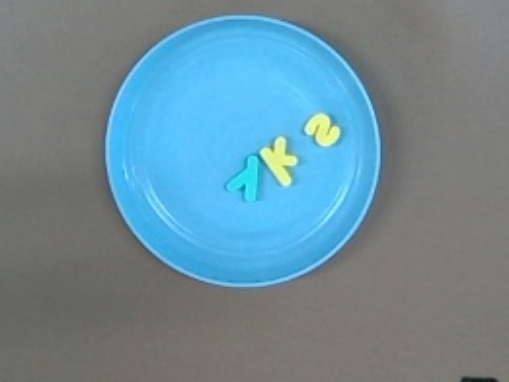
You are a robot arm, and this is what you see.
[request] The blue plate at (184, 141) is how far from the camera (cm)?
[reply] Roughly 56.3cm.
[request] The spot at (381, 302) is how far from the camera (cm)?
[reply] Roughly 58.2cm.
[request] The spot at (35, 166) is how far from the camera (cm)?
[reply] Roughly 58.0cm.
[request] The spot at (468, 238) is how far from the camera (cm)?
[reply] Roughly 56.8cm.
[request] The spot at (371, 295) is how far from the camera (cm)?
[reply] Roughly 58.1cm.
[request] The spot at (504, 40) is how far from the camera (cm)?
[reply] Roughly 53.8cm.
